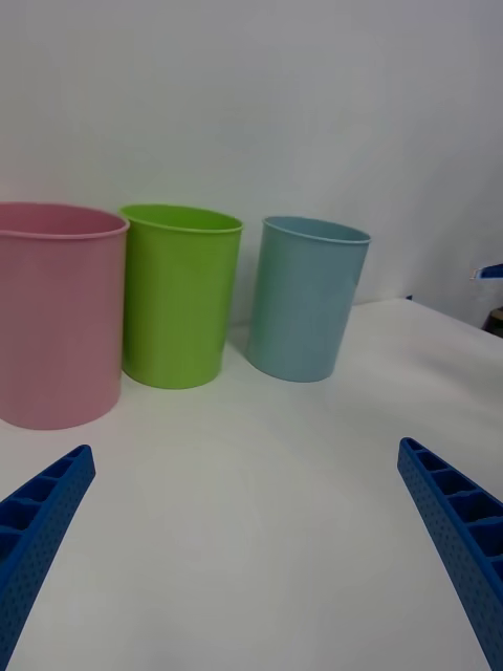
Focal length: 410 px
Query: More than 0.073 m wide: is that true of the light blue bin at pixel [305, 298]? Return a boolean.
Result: True
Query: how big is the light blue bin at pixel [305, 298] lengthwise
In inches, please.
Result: 10.0 in
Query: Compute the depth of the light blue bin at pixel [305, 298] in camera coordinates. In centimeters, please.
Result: 54.5 cm
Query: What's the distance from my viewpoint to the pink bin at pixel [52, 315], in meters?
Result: 0.379 m
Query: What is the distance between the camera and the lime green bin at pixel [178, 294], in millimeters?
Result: 474 mm
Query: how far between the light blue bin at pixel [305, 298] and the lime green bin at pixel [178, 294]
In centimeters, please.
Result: 17.1 cm
